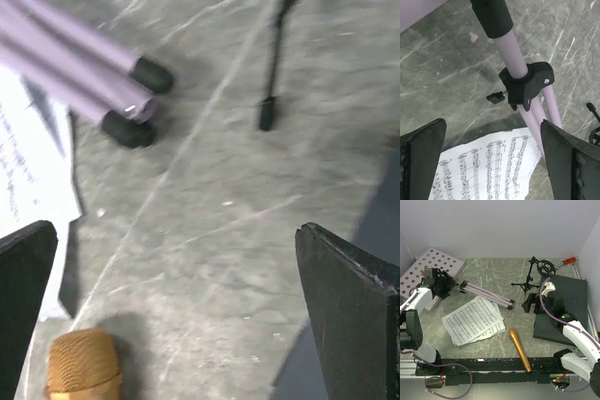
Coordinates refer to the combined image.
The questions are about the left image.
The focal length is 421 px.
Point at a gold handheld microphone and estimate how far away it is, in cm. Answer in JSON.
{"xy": [81, 373], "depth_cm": 25.8}
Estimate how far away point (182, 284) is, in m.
0.282
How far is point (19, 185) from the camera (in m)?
0.341
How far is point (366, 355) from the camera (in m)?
0.090
